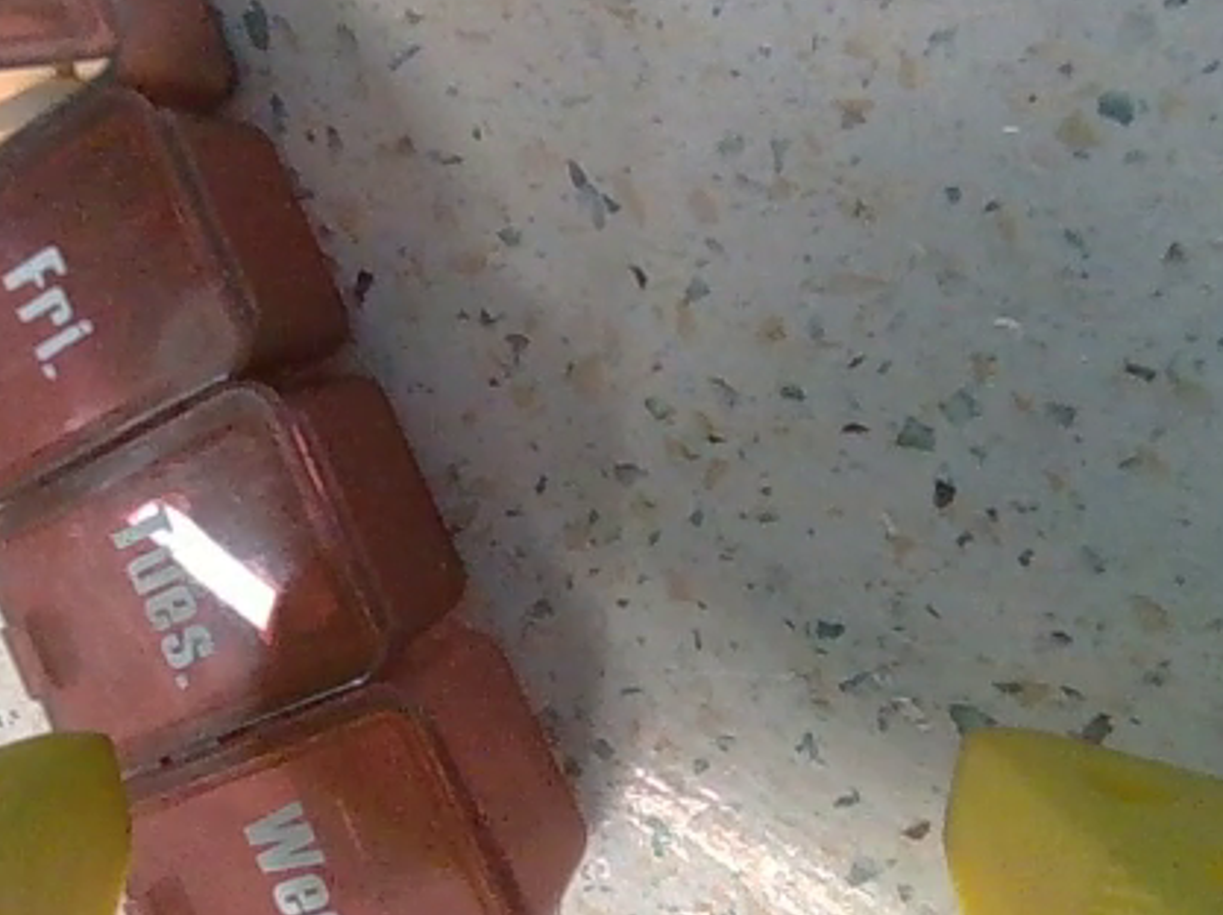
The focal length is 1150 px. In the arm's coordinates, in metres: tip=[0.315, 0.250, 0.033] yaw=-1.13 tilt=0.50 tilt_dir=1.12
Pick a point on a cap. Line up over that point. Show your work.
Cap: at (230, 570)
Where the gripper would land: (607, 694)
Error right in the image ≈ -0.029 m
Error up in the image ≈ 0.016 m
Image right, in the arm's axes = (cos(yaw), sin(yaw)) = (cos(-1.13), sin(-1.13)) = (0.427, -0.904)
Image up, in the arm's axes = (-sin(yaw), cos(yaw)) = (0.904, 0.427)
Move = error right × image right + error up × image up = -0.029 × (0.427, -0.904) + 0.016 × (0.904, 0.427) = (0.002, 0.033) m
New position = tip + move = (0.315, 0.250) + (0.002, 0.033) = (0.317, 0.283) m
Distance to move = √(0.002² + 0.033²) = 0.033 m
Lined up to begin with (within 0.02 m)? 0.033 ≥ 0.02, so no
